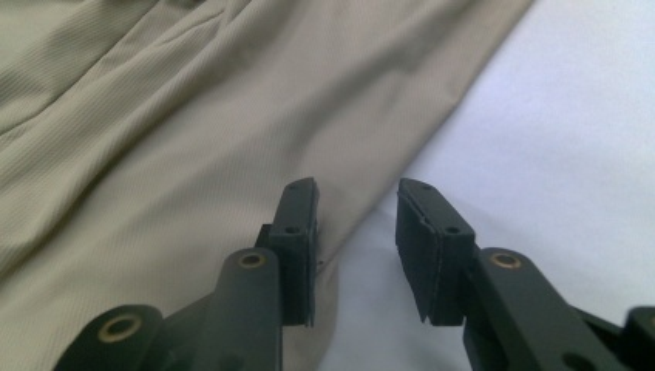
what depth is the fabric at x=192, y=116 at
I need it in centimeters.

Around 13.2 cm.

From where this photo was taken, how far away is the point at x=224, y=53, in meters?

The depth is 0.141 m.

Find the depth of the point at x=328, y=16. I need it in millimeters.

Depth: 165 mm.

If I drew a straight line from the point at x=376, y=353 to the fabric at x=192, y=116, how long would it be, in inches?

Close to 4.3 in.

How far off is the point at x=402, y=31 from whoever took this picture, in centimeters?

Maybe 13.9 cm.

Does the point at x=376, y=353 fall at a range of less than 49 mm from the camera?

No

